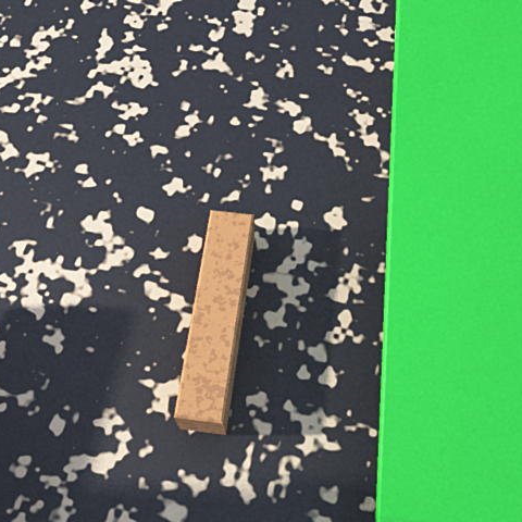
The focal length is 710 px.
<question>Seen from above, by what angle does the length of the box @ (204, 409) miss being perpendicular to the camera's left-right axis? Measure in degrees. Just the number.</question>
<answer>8</answer>
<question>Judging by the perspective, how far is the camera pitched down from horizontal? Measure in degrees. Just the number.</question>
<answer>65</answer>
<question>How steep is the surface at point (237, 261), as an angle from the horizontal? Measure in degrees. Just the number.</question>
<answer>0</answer>
